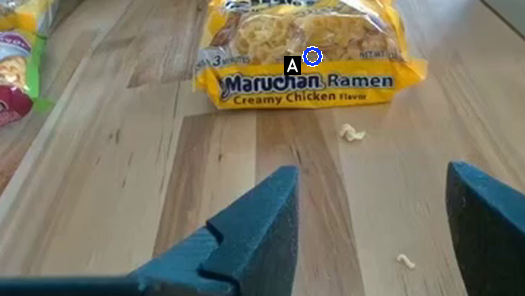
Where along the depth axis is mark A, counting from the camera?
0.262 meters

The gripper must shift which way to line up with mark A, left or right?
left

